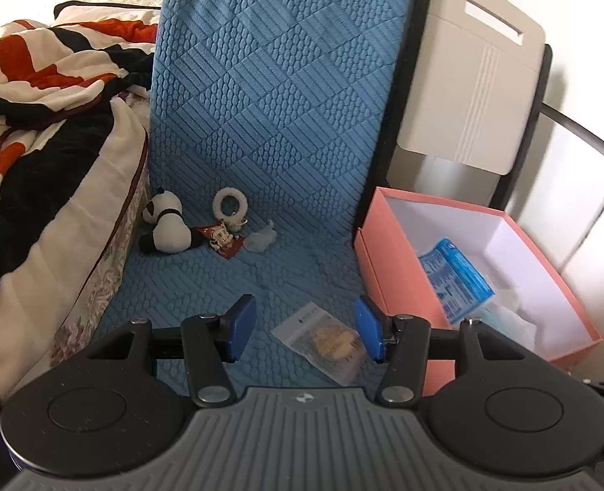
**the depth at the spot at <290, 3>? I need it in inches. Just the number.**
13.1

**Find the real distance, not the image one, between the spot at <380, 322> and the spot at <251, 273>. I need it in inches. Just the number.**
13.9

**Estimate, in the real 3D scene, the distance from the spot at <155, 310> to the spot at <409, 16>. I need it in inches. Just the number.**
21.8

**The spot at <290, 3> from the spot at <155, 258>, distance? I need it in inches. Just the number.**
16.3

